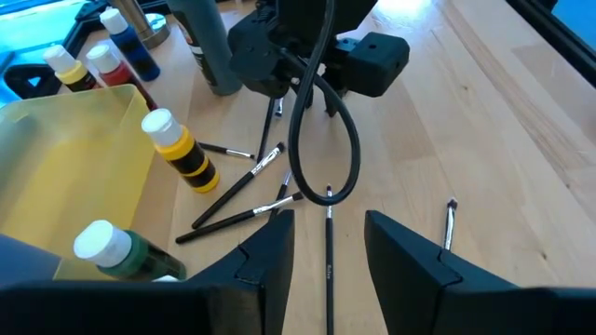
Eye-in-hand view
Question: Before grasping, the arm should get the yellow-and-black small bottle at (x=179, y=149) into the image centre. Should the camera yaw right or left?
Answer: Left

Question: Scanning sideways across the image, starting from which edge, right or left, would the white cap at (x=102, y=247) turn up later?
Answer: Right

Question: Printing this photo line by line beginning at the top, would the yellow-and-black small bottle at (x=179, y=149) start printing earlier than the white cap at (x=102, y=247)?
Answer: Yes

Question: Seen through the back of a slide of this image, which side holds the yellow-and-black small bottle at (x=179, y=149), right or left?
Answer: Right

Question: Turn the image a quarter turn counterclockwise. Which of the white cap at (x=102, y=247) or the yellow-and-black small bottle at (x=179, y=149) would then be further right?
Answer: The white cap

